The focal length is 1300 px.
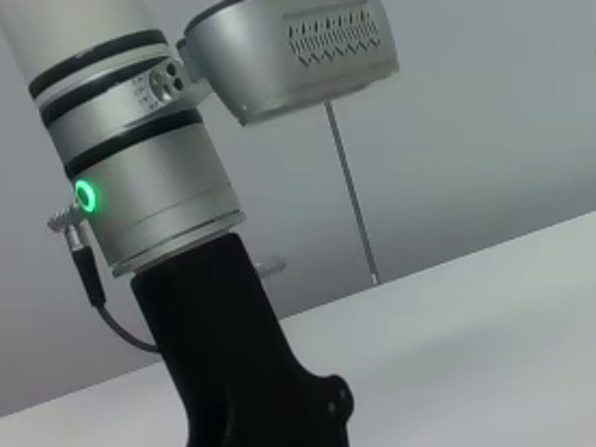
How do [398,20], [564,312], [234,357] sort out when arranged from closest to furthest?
[234,357] → [564,312] → [398,20]

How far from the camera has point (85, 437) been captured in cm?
77.4

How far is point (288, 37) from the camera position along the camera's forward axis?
0.481m

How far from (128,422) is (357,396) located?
0.467 ft

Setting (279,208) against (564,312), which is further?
(279,208)

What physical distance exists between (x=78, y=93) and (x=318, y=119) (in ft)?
1.405

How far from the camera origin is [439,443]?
649 millimetres

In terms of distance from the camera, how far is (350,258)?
940 millimetres

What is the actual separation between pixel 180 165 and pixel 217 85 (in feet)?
0.108

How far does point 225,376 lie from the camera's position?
49.0 centimetres

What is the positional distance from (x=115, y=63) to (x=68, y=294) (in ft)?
1.534

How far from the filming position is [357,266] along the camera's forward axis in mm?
943

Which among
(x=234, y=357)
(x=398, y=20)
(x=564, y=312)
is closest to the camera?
(x=234, y=357)

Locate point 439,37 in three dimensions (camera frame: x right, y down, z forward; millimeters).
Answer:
(97, -128, 891)

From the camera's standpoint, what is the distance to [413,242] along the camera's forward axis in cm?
93.9

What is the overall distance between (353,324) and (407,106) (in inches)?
7.02

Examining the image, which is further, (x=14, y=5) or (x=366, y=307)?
(x=366, y=307)

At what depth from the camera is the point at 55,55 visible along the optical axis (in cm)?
49.2

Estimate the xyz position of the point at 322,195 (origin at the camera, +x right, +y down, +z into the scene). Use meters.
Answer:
(0.017, -0.020, 0.923)

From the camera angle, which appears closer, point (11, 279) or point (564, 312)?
point (564, 312)

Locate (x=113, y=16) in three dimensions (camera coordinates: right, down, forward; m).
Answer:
(-0.070, -0.079, 0.496)

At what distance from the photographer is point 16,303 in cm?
93.3
